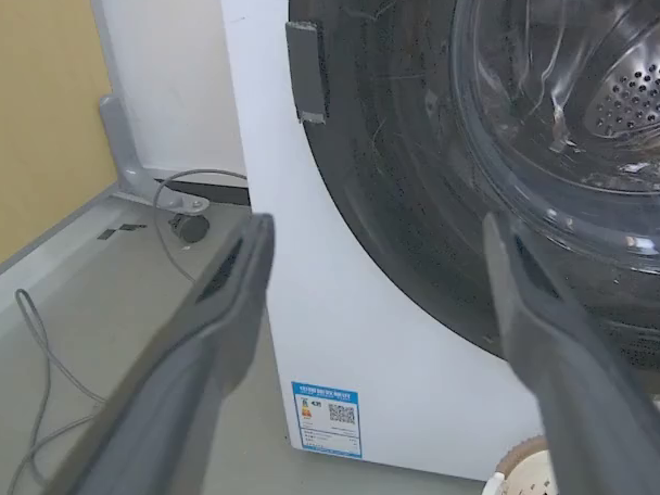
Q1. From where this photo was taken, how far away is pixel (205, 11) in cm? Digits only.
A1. 92.2

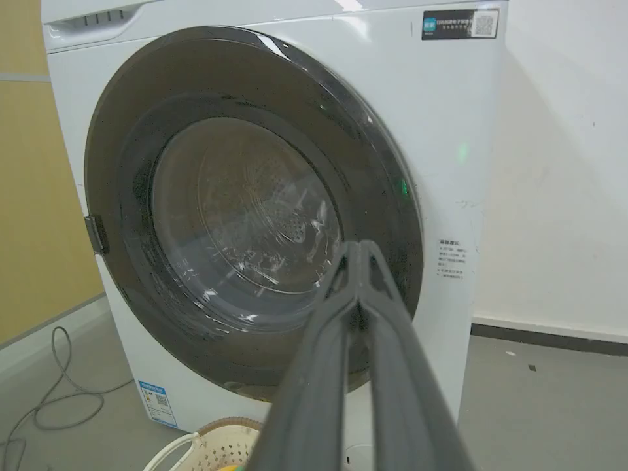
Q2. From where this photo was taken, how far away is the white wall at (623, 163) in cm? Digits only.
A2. 61.5

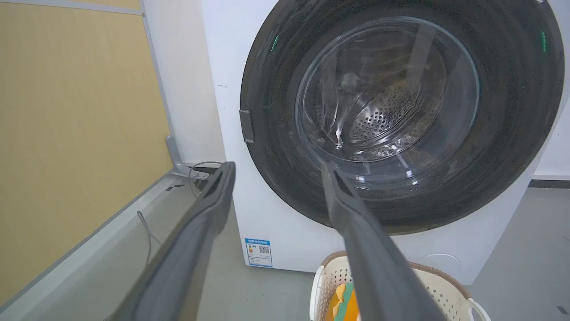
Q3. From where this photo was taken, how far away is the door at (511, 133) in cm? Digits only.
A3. 33.1

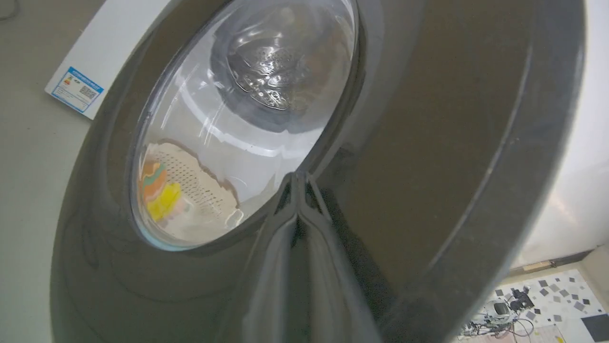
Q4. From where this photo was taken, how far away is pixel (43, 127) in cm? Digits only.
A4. 46.5

